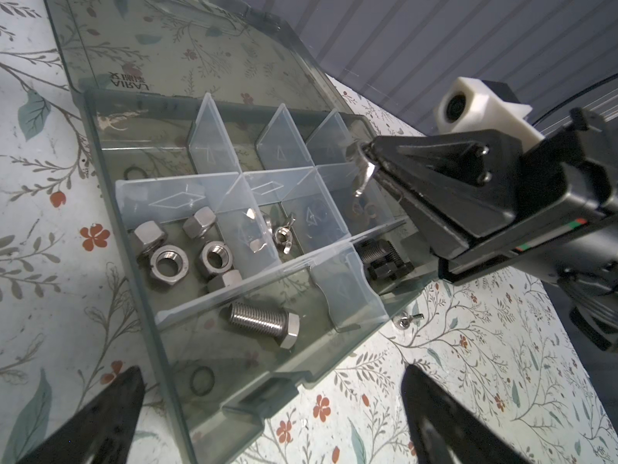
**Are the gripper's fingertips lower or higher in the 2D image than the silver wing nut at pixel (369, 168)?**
The gripper's fingertips are lower in the 2D image.

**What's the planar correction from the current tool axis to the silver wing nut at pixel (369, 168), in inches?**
Aligning the claw with the silver wing nut at pixel (369, 168) in gripper coordinates takes 2.3 inches to the right and 1.9 inches up.

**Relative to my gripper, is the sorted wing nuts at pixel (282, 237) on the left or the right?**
Should be right.

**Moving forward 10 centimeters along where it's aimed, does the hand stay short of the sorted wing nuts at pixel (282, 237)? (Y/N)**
Y

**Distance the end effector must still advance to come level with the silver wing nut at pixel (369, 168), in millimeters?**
Something like 93 millimeters.

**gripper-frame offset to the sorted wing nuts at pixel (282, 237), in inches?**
The gripper should go 0.4 inches to the right, 1.0 inches down and 6.0 inches forward.

